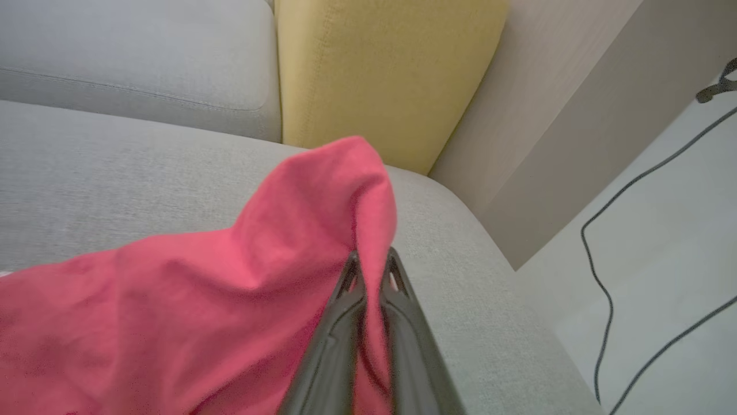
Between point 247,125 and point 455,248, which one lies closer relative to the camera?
point 455,248

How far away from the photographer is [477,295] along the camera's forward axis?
270mm

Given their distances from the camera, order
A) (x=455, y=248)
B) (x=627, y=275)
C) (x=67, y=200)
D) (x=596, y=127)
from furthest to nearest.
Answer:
(x=627, y=275) > (x=596, y=127) > (x=455, y=248) > (x=67, y=200)

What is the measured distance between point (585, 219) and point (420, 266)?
0.40 m

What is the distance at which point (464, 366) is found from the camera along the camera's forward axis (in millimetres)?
212

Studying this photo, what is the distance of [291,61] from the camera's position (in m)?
0.46

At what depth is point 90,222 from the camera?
187 millimetres

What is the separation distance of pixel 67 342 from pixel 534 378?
294 mm

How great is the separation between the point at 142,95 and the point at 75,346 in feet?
1.34

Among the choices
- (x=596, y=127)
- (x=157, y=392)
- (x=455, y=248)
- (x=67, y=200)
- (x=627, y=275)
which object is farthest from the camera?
(x=627, y=275)

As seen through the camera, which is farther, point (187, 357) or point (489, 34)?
point (489, 34)

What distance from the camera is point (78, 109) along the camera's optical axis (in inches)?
14.84

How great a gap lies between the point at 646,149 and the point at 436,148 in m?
0.31

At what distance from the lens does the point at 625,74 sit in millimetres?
322

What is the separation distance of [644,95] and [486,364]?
0.39m

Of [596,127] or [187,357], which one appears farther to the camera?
[596,127]

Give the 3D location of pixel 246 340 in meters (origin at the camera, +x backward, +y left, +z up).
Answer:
(-0.126, 0.053, -0.058)

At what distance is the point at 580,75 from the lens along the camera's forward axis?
0.33m

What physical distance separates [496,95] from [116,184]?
0.47m

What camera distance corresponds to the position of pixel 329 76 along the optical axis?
401 mm

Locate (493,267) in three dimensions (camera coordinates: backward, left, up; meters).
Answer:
(-0.312, -0.136, -0.065)

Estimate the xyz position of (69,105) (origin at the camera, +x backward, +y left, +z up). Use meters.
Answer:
(-0.372, 0.407, 0.141)

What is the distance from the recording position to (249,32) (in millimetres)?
716
